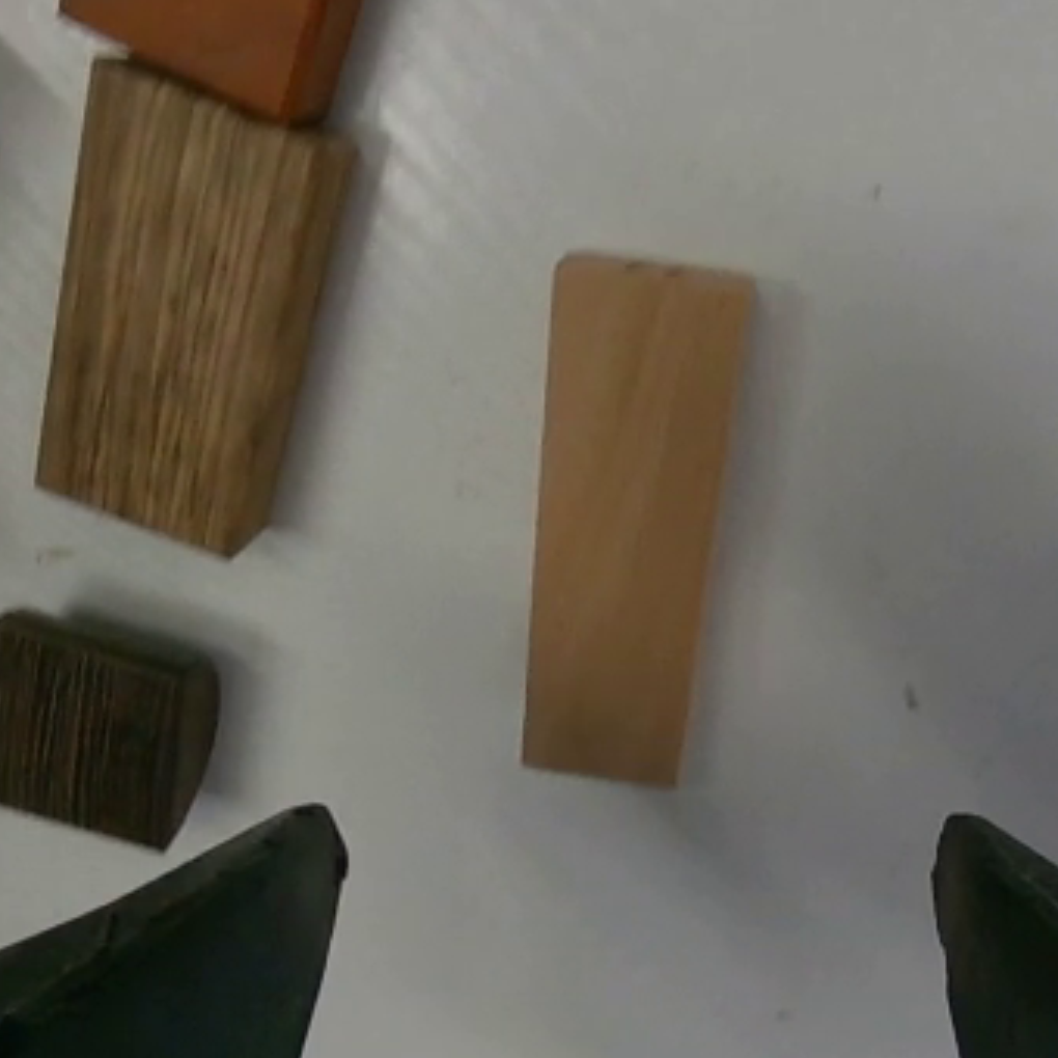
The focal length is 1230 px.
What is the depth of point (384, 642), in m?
0.193
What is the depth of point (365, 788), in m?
0.207
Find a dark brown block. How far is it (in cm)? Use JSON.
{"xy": [107, 711], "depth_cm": 18.3}
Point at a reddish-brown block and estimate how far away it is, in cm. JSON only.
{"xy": [253, 23], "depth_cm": 14.1}
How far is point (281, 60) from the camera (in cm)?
14.3
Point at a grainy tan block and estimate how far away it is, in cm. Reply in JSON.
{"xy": [645, 365], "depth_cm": 15.8}
